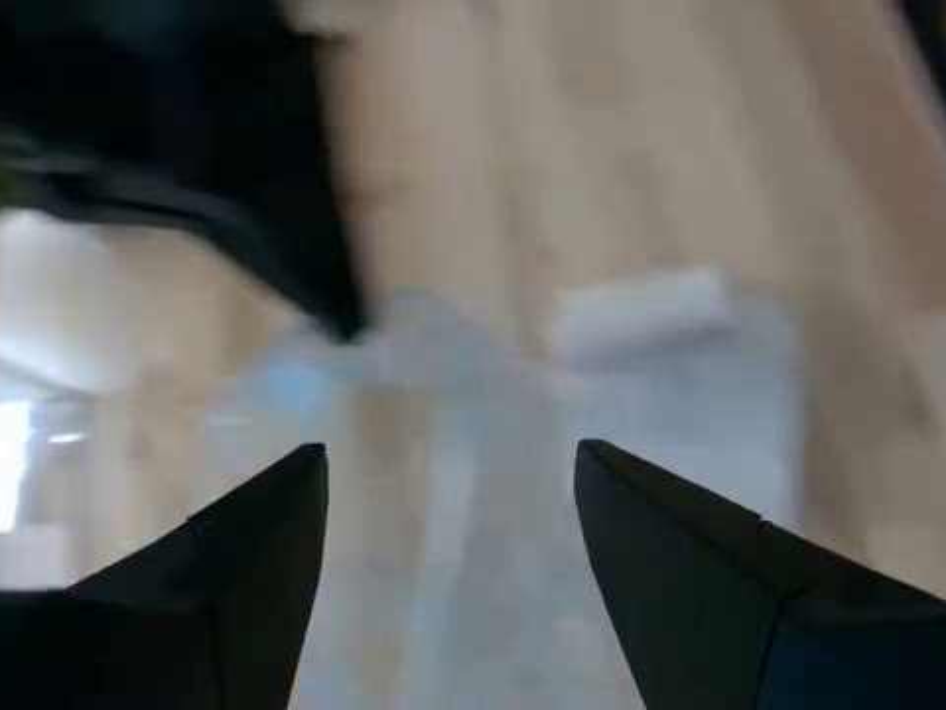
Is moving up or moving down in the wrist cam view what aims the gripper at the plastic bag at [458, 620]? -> down
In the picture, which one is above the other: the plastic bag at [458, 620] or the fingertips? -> the fingertips
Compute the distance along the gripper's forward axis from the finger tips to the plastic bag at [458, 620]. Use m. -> 0.190
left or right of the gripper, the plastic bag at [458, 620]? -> right
